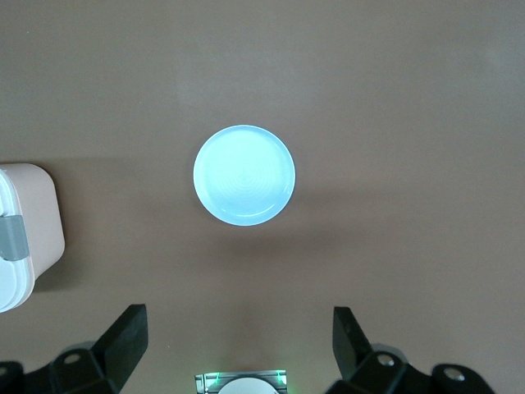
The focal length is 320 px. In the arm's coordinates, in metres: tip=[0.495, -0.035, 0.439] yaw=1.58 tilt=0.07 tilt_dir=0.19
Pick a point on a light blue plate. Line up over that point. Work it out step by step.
Light blue plate: pixel (243, 170)
Where the gripper would land: (253, 187)
Gap right in the picture ≈ -0.019 m
Gap up in the picture ≈ 0.031 m
Picture right, in the arm's axes = (cos(yaw), sin(yaw)) = (cos(1.58), sin(1.58)) = (-0.009, 1.000)
Picture up, in the arm's axes = (-sin(yaw), cos(yaw)) = (-1.000, -0.009)
Move = gap right * picture right + gap up * picture up = -0.019 * (-0.009, 1.000) + 0.031 * (-1.000, -0.009) = (-0.031, -0.019) m
Goal = tip + move = (0.495, -0.035) + (-0.031, -0.019) = (0.464, -0.054) m
Distance to move = sqrt((-0.031)^2 + (-0.019)^2) = 0.036 m
Lined up before moving (within 0.02 m)? 0.036 >= 0.02, so no
